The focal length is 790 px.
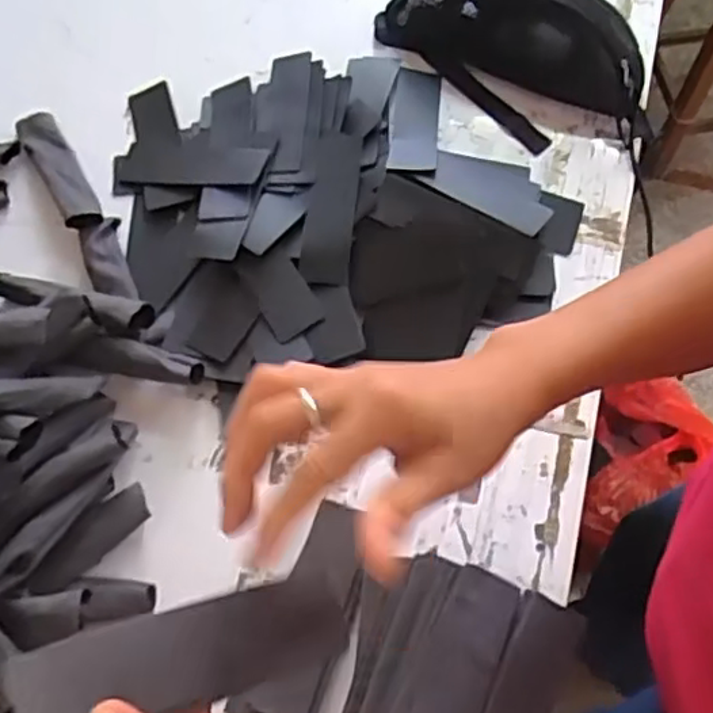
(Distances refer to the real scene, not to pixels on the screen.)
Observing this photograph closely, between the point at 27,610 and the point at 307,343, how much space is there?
0.281m

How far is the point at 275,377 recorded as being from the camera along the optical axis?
371 mm

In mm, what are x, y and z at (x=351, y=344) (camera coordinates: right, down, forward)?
(-2, -12, 707)

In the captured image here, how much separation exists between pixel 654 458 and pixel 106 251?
0.923 metres

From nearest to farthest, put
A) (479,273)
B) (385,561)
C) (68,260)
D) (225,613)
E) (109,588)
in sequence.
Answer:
1. (385,561)
2. (225,613)
3. (109,588)
4. (479,273)
5. (68,260)

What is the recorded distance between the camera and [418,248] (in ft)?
2.359

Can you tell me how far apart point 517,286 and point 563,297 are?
49 mm

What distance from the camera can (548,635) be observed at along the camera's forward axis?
1.906ft

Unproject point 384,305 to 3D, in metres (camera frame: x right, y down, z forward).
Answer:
(0.027, -0.047, 0.717)

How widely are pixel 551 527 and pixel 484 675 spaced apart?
0.139 metres

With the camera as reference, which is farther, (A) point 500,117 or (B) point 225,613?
(A) point 500,117

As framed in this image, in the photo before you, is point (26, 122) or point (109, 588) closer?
point (109, 588)

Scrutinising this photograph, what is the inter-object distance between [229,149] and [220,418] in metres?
0.270

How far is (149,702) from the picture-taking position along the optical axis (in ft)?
1.200

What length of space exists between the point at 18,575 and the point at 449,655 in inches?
12.45

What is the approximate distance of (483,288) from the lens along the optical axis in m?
0.720

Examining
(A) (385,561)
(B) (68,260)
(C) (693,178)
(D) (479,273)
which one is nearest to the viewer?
(A) (385,561)

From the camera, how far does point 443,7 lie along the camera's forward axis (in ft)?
2.696

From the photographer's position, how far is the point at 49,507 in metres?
0.639

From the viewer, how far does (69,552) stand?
2.162ft

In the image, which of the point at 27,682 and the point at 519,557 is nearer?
the point at 27,682

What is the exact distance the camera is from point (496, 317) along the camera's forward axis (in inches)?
28.46

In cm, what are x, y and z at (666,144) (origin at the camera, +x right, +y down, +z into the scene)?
(61.3, -42.0, 146.3)
